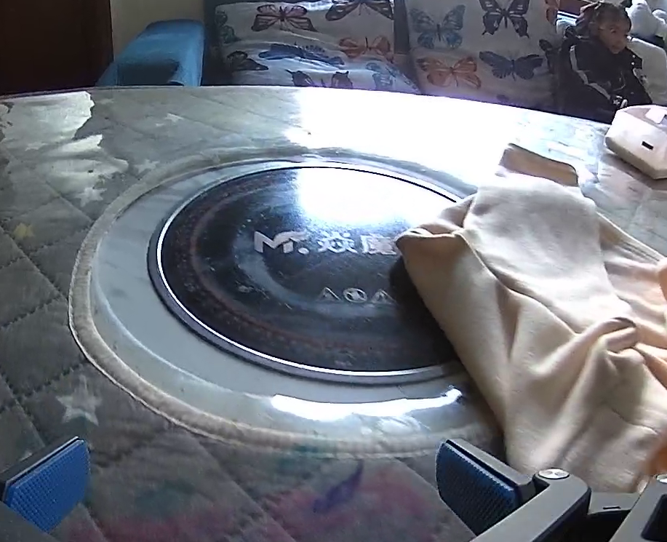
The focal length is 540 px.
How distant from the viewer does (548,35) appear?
1810 mm

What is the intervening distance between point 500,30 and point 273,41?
32.63 inches

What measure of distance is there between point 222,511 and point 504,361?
0.470 ft

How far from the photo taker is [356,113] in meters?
0.558

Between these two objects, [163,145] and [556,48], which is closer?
[163,145]

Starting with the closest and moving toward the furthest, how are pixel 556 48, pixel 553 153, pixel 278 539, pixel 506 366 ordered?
pixel 278 539 < pixel 506 366 < pixel 553 153 < pixel 556 48

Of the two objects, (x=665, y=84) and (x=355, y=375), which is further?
(x=665, y=84)

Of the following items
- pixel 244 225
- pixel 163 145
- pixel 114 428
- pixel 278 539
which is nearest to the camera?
pixel 278 539

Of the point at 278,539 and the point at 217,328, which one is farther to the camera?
the point at 217,328

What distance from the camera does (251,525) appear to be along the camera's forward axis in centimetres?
17.7

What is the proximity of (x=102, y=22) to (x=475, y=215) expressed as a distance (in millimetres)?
1954

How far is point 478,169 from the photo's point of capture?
1.519 ft

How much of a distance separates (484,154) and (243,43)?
4.572ft

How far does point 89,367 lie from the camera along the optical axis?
9.04 inches

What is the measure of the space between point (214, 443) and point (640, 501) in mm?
167

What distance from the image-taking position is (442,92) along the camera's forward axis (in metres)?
1.808

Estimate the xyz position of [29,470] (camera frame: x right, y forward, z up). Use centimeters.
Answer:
(-6.5, 9.8, -4.3)

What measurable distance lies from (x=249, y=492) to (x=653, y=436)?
15.6 centimetres

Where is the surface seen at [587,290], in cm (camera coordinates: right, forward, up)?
(15.4, 30.1, -0.9)

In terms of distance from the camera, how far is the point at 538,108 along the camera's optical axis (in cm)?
185.6

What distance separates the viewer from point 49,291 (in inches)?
10.78

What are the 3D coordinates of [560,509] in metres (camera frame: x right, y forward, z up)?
(0.040, 0.081, -0.040)

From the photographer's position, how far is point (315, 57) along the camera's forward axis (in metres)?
1.671
